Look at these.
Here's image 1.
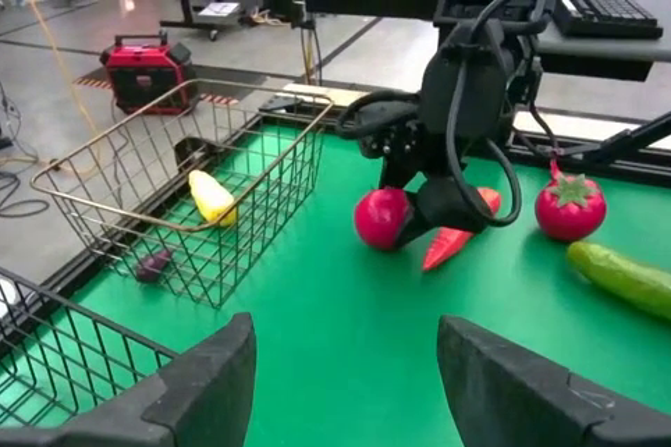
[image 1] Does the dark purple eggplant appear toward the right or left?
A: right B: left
B: left
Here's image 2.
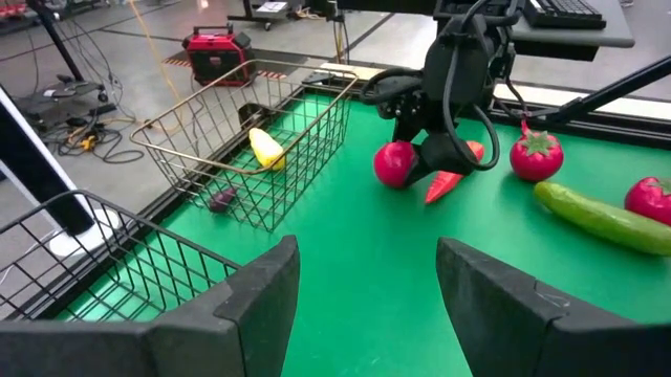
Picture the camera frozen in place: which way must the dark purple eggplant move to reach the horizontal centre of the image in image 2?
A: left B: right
B: right
